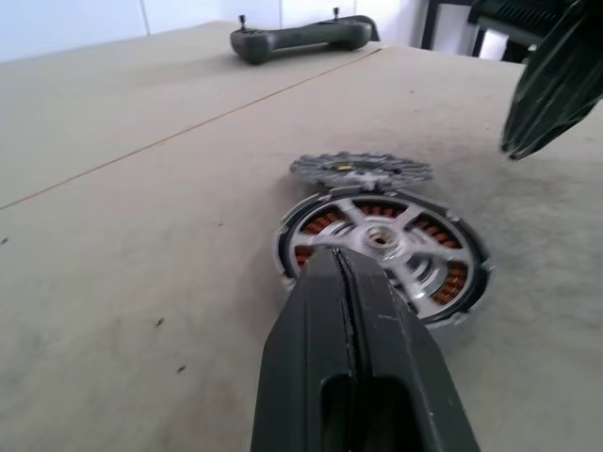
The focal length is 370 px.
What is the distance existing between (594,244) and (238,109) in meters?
0.300

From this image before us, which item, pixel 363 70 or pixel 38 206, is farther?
pixel 363 70

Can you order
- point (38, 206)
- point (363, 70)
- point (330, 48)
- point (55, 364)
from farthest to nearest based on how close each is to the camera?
1. point (330, 48)
2. point (363, 70)
3. point (38, 206)
4. point (55, 364)

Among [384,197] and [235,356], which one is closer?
[235,356]

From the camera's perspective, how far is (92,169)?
0.887 ft

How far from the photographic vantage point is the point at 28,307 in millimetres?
162

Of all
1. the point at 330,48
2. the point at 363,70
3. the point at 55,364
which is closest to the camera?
the point at 55,364

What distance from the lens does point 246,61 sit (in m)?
0.505

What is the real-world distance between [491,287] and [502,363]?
43 millimetres

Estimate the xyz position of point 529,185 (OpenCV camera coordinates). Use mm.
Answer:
(155, -30, 249)

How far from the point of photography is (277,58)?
1.703 feet

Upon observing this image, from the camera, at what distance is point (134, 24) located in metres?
0.618

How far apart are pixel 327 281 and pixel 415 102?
0.358 meters

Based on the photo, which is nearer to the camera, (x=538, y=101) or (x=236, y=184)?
(x=538, y=101)

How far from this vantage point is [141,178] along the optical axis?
25.8 centimetres

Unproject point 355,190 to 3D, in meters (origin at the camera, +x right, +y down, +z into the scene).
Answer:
(0.028, -0.020, 0.195)

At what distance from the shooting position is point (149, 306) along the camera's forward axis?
0.163m

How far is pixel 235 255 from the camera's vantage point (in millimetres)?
192

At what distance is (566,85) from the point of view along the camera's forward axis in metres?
0.129

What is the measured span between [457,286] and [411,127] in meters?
0.217

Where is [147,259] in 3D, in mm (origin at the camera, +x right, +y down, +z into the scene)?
(-79, 15, 190)

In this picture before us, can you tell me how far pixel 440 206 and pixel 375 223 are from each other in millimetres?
35

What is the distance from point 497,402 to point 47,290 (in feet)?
0.643
